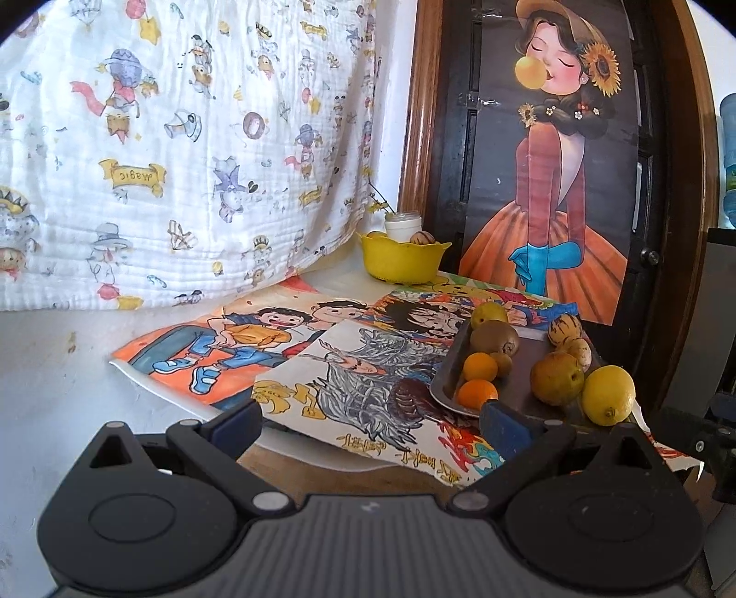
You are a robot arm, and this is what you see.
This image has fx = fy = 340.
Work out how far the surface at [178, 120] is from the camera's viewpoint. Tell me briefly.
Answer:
Around 244 millimeters.
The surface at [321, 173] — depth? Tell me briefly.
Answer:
Approximately 507 millimeters.
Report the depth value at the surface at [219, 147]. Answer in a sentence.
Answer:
The surface at [219, 147] sits about 302 millimeters away.
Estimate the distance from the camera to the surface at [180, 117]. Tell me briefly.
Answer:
Roughly 245 millimeters.
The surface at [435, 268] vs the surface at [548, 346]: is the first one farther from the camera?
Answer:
Yes
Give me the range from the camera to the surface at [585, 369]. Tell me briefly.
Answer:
Around 332 millimeters.
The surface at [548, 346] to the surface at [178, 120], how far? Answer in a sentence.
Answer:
My estimate is 538 millimeters.
